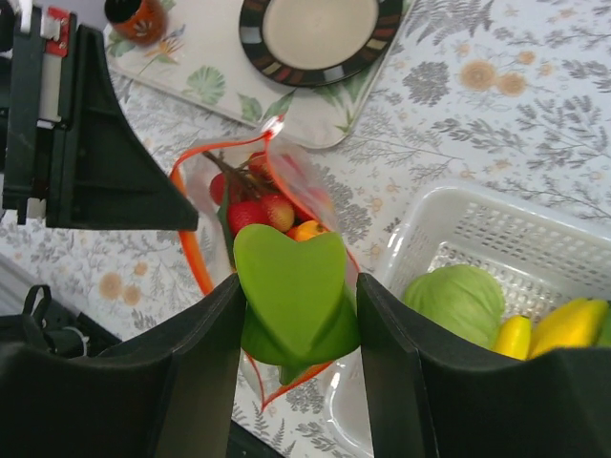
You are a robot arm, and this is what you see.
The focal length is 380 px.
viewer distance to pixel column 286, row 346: 12 centimetres
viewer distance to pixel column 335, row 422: 34 centimetres
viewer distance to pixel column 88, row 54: 18 centimetres
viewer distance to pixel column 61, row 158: 18 centimetres
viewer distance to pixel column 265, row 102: 53 centimetres
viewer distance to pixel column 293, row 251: 15 centimetres
